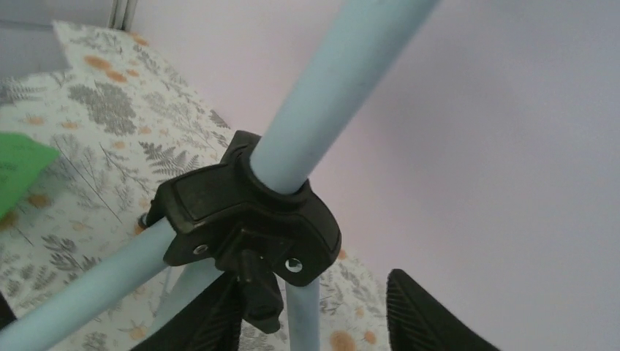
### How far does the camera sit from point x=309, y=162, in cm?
9 cm

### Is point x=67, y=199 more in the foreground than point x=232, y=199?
No

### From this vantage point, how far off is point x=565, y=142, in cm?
37 cm

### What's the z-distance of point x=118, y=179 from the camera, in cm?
40 cm

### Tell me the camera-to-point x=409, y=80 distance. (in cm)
44 cm

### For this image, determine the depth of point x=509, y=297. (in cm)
45 cm

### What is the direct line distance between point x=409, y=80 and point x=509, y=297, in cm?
34 cm

